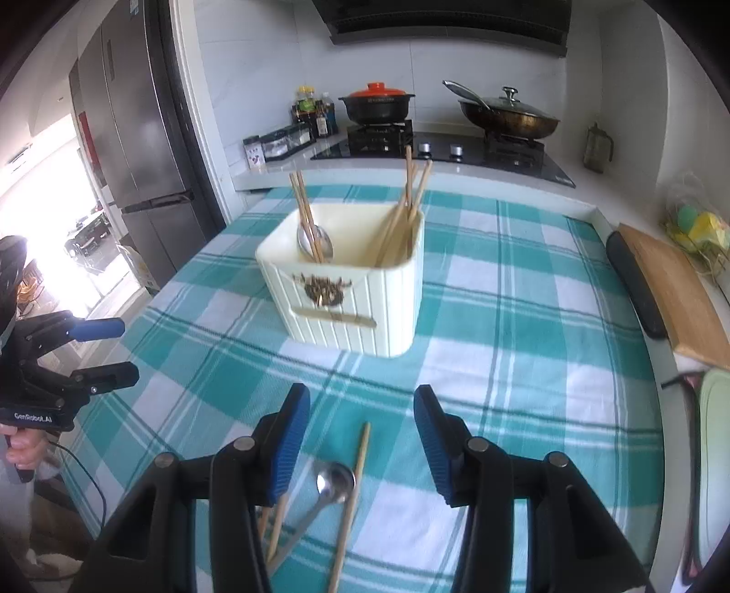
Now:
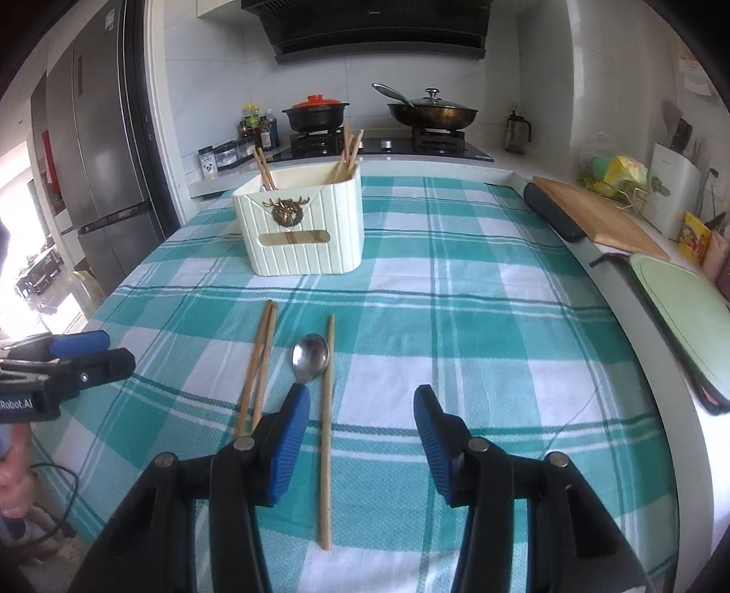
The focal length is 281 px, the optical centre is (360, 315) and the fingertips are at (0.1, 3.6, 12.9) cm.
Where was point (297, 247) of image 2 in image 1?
[336, 325]
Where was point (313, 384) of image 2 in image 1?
[335, 507]
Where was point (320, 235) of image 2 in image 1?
[364, 320]
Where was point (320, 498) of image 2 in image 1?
out of view
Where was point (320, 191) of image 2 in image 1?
[366, 276]
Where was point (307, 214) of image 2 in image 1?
[349, 297]
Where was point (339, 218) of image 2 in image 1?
[389, 307]
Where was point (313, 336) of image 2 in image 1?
[340, 467]
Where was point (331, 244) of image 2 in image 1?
[377, 330]
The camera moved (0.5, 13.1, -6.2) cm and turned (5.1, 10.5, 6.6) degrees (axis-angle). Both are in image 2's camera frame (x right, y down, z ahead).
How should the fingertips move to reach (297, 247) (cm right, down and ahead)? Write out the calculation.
In image 1: (336, 325)
Lens distortion: small
Corrected for the turn = (336, 325) rotated by (-5.1, -10.5, -6.6) degrees = (285, 357)
Parallax in y = 357 - 247 = 110 px
Pixels from centre = 357 - 315 = 42 px
Depth = (focal length * move down - pixels from centre * move ahead) / parallax = (281 * 13.1 - 42 * (-6.2)) / 110 = (3681.1 - (-260.4)) / 110 = 3941.5 / 110 = 35.8 cm
Right of the camera: about -8.4 cm
Down from the camera: about -9.0 cm
From the fingertips = (right, down, depth) - fingertips = (-8.4, -9.0, 35.8) - (0.1, 3.6, 12.9) = (-8.5, -12.6, 22.9) cm
Between the fingers? no
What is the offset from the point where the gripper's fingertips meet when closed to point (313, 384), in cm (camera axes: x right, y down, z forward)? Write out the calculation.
In image 1: (335, 507)
Lens distortion: too large to triangulate
Estimated depth: about 24.8 cm
Right of the camera: about -4.3 cm
Down from the camera: about 6.2 cm
From the fingertips = (right, down, depth) - fingertips = (-4.3, 6.2, 24.8) - (0.1, 3.6, 12.9) = (-4.4, 2.6, 11.9) cm
Between the fingers? no
